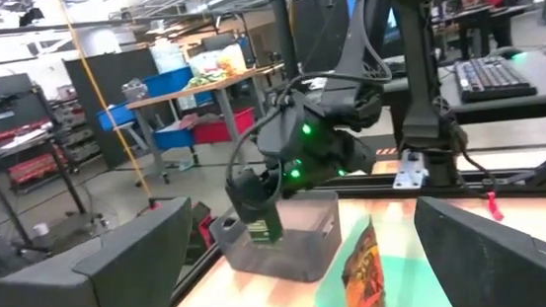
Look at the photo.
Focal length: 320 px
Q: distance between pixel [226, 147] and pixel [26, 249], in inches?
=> ~96.2 inches
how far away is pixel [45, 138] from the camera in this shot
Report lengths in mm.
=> ~2721 millimeters
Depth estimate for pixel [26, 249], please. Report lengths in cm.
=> ~279.2 centimeters
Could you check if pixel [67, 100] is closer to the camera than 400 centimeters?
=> No
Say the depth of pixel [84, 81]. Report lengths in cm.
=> ~444.4 centimeters
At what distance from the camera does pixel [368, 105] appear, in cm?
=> ~37.4 centimeters
